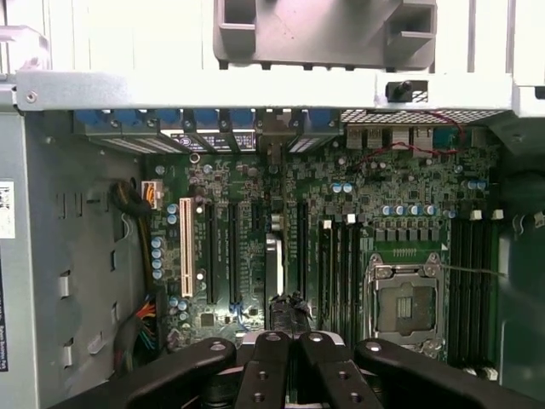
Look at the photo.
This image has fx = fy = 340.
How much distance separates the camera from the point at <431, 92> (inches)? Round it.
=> The point at <431, 92> is at a depth of 6 in.
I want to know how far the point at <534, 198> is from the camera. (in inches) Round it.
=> The camera sees the point at <534, 198> at a depth of 11 in.
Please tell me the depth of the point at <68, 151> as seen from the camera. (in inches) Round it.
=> From the viewpoint of this photo, the point at <68, 151> is 7 in away.
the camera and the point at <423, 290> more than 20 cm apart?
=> yes
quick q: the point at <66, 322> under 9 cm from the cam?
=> no
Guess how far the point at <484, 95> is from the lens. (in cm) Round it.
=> The point at <484, 95> is at a depth of 15 cm.
